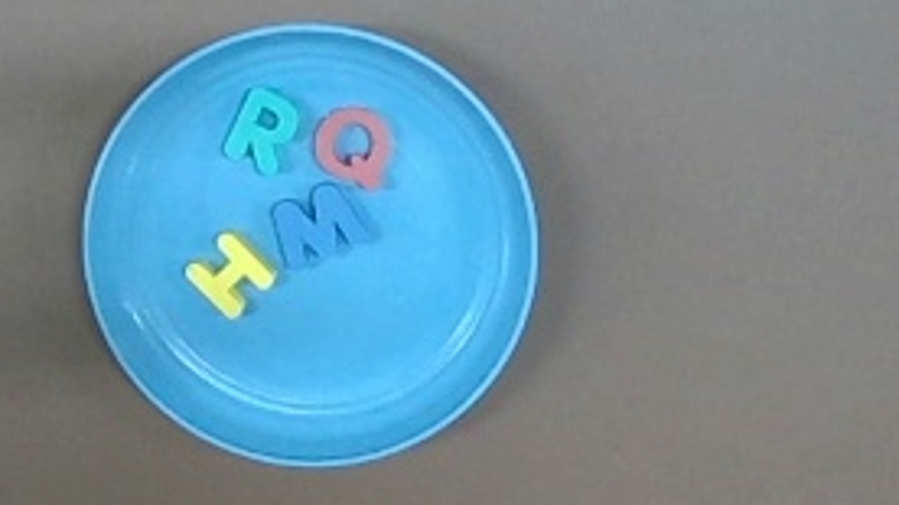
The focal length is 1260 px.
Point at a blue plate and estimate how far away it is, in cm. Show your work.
Location: (379, 285)
Opposite edges: (83, 244), (535, 244)
Size in the image = 535 - 83 = 452 px
Actual size ≈ 19.7 cm
Distance from the camera = focal length * actual size / size in the image = 1260 * 19.7 / 452 = 54.9 cm
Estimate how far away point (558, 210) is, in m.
0.562
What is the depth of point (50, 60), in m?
0.552
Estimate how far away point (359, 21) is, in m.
0.543
